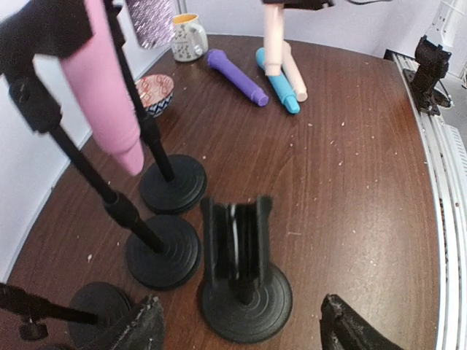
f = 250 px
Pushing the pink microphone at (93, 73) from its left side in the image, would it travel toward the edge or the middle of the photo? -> the middle
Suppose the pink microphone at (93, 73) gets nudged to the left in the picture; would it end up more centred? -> no
